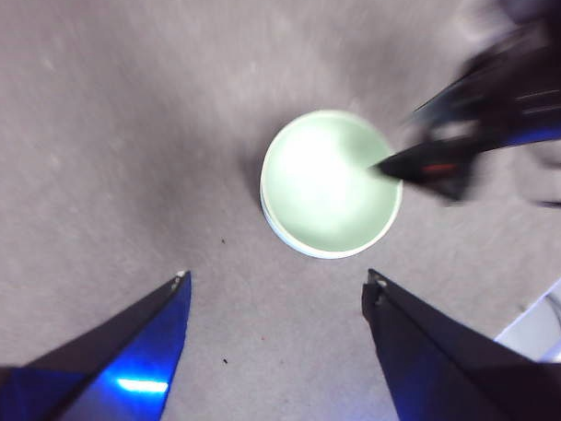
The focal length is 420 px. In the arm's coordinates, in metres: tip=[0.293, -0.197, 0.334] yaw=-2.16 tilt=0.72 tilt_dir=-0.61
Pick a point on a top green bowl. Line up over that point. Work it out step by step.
Top green bowl: pixel (328, 204)
Where the gripper would land: (274, 336)
Gap right in the image: about 0.061 m
Gap up in the image: about 0.141 m
Image right, in the arm's axes = (cos(yaw), sin(yaw)) = (cos(-2.16), sin(-2.16)) = (-0.556, -0.831)
Image up, in the arm's axes = (-sin(yaw), cos(yaw)) = (0.831, -0.556)
Move = gap right * image right + gap up * image up = 0.061 * (-0.556, -0.831) + 0.141 * (0.831, -0.556) = (0.083, -0.129) m
New position = tip + move = (0.293, -0.197) + (0.083, -0.129) = (0.376, -0.326) m
Distance to move = sqrt(0.083^2 + (-0.129)^2) = 0.153 m
Already lined up (within 0.02 m)? 0.153 >= 0.02, so no
